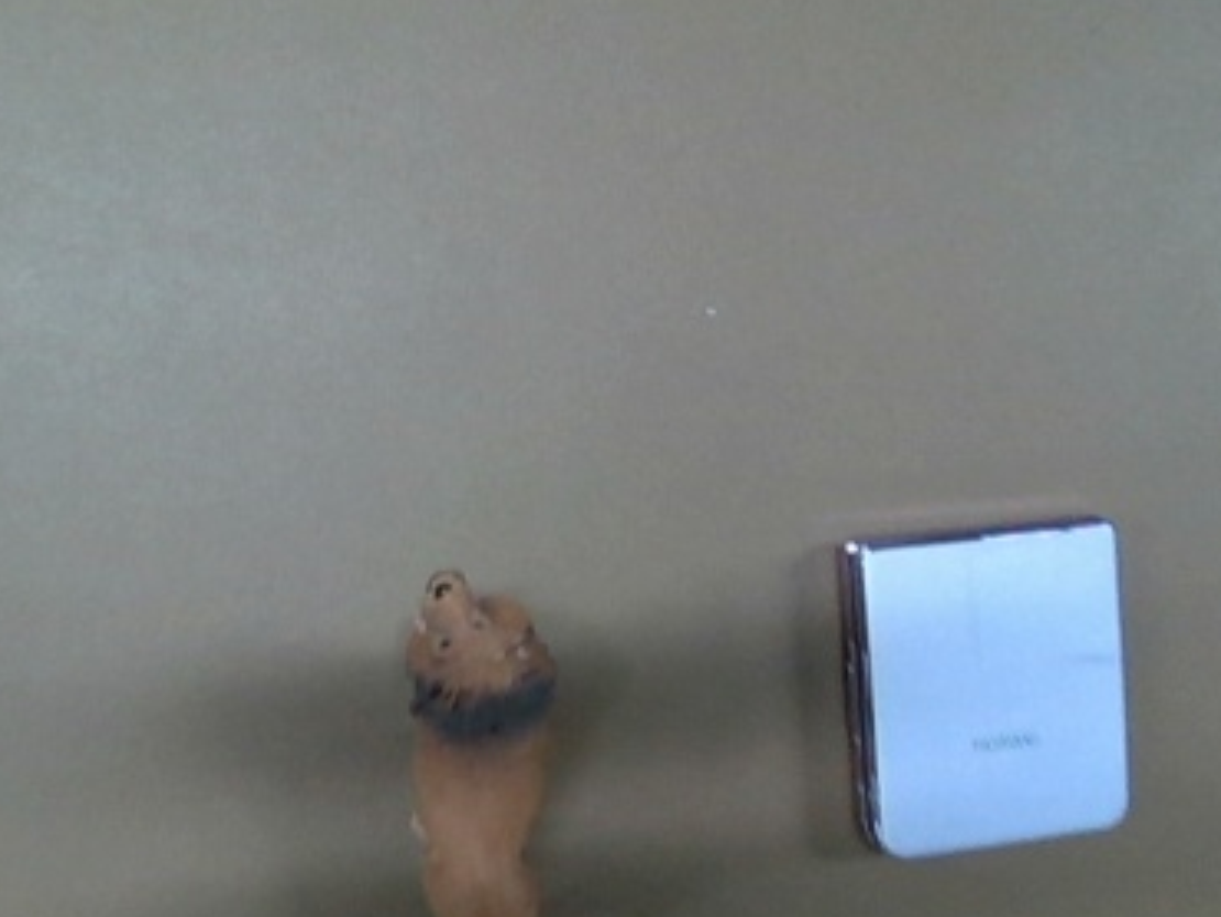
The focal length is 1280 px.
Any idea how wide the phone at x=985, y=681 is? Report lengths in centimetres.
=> About 7.7 centimetres.
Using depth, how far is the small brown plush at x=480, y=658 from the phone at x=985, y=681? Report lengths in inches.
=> About 5.6 inches.
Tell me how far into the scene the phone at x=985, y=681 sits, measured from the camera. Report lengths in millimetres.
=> About 345 millimetres.
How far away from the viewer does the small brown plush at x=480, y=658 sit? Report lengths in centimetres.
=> About 30.0 centimetres.
